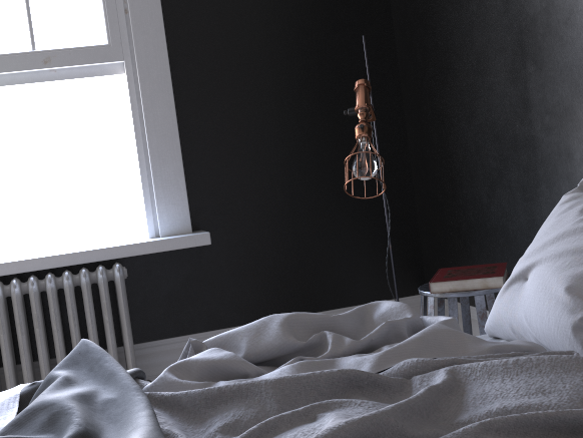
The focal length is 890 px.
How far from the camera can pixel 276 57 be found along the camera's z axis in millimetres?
5187

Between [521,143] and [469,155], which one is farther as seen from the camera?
[469,155]

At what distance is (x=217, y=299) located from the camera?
5146 mm

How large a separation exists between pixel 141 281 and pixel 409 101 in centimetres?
189

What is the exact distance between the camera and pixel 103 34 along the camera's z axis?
486cm

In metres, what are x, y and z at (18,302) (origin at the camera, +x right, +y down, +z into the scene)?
(-1.38, 0.42, 4.51)

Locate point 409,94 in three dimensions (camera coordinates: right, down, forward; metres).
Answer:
(0.70, -0.74, 5.27)

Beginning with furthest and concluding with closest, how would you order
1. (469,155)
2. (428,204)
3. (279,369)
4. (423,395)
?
(428,204) → (469,155) → (279,369) → (423,395)

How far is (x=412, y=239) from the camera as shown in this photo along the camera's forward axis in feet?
17.8

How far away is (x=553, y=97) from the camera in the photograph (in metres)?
3.74

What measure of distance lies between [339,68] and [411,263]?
49.4 inches

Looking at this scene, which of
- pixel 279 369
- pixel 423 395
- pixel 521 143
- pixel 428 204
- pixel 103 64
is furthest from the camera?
pixel 428 204

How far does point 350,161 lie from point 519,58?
1555mm

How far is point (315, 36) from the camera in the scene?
17.2 feet

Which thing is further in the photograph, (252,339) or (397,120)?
(397,120)

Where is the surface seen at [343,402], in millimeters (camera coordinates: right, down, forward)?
(107, 378, 1840)

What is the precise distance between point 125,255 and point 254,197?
868 mm

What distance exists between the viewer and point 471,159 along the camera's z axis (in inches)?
180

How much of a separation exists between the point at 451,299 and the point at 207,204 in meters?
2.14

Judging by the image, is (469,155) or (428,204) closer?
(469,155)

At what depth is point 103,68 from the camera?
4897mm

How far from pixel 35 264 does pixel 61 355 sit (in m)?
0.49

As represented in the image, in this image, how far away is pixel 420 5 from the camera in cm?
493
